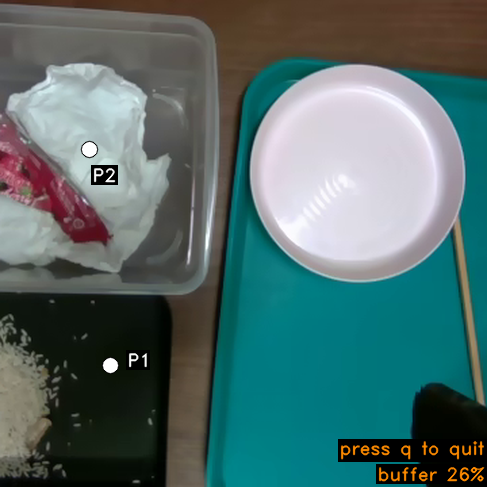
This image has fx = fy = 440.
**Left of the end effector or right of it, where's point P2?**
left

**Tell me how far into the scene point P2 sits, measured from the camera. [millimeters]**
355 mm

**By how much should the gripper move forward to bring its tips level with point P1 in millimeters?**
227 mm

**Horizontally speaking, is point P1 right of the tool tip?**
no

